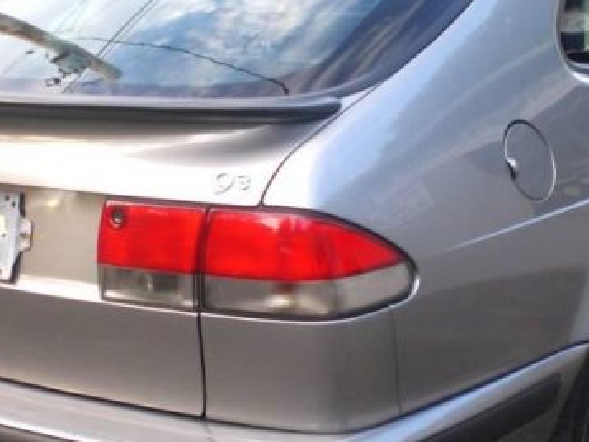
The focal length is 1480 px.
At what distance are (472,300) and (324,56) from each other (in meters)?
0.56

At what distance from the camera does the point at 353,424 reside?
2563 millimetres

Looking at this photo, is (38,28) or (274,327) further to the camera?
(38,28)

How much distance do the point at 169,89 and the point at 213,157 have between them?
0.31 metres

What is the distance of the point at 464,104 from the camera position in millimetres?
2839

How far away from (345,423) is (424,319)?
242 mm

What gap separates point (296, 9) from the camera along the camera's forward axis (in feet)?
10.1

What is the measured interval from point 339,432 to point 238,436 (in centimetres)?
18

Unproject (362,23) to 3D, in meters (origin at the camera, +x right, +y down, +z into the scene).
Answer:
(0.14, -0.39, 2.95)

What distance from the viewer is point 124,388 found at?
272cm

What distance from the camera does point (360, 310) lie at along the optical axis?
8.41 ft

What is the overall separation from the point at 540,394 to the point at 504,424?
13cm

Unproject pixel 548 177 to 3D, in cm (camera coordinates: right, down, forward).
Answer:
(51, -9, 298)

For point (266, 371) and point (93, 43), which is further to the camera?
point (93, 43)

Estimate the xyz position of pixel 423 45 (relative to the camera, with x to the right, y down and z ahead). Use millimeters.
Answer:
(251, -343, 2874)

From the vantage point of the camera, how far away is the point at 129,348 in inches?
106

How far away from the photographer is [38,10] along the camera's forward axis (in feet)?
11.3

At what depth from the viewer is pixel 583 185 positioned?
3.08 m

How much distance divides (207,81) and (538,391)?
89 cm

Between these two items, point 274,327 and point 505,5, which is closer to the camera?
point 274,327

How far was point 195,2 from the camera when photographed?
3.20 meters
